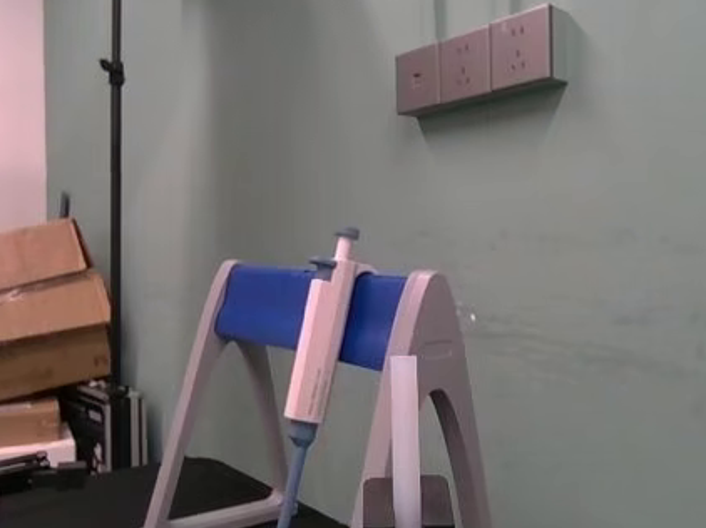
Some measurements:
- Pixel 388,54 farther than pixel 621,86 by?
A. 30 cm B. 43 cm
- A. 30 cm
